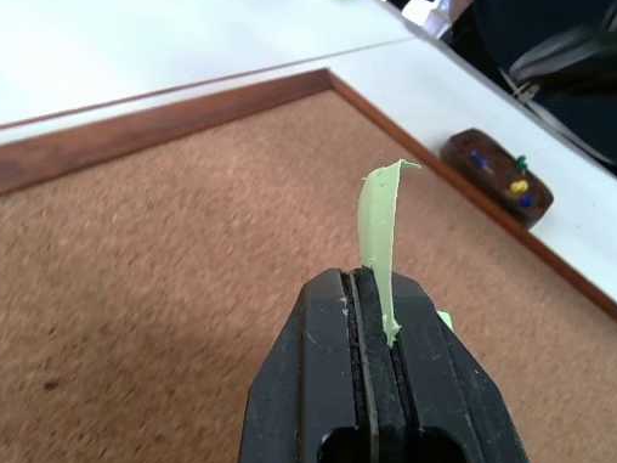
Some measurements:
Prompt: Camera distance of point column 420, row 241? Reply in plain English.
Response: The distance from the camera to point column 420, row 241 is 244 millimeters.

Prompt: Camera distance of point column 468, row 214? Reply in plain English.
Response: The distance from the camera to point column 468, row 214 is 297 millimeters.

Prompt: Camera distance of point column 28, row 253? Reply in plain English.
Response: The distance from the camera to point column 28, row 253 is 134 millimeters.

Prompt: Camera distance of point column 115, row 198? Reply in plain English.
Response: The distance from the camera to point column 115, row 198 is 165 millimeters.

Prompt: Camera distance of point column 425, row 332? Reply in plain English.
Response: The distance from the camera to point column 425, row 332 is 70 millimeters.

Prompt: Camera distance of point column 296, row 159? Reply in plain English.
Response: The distance from the camera to point column 296, row 159 is 242 millimeters.

